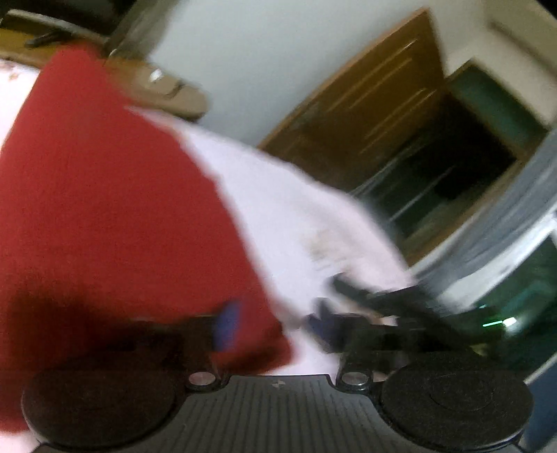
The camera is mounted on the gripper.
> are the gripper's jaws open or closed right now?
they look open
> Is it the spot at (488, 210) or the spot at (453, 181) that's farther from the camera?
spot at (453, 181)
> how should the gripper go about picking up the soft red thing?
pinch a loose edge or fold gently and lift slowly so it doesn't slip or snag.
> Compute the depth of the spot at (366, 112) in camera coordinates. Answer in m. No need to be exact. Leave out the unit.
1.3
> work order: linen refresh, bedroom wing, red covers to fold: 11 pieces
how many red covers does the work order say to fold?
11 pieces
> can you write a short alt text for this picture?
a tilted, blurry view past black gripper jaws of a red cloth item on a pale patterned surface, with wood-framed shapes behind.
